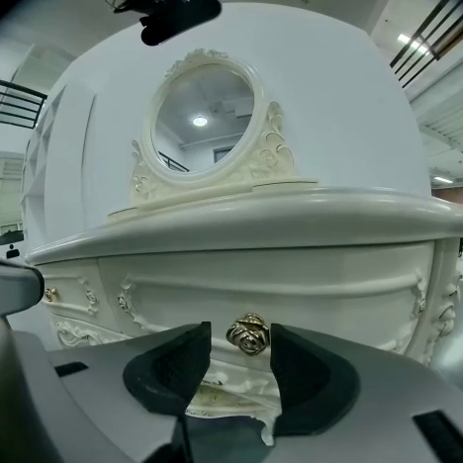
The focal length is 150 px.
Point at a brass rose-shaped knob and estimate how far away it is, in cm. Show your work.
Pixel: (248, 333)
Edges: (239, 348), (263, 319)
Span in the image = sqrt((263 - 239)**2 + (348 - 319)**2) = 38 px
Physical span ~ 2.5 cm
Distance from the camera = focal length * physical span / span in the image = 150 * 2.5 / 38 = 9.9 cm
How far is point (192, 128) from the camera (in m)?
0.480
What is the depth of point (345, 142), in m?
0.378
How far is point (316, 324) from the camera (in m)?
0.088
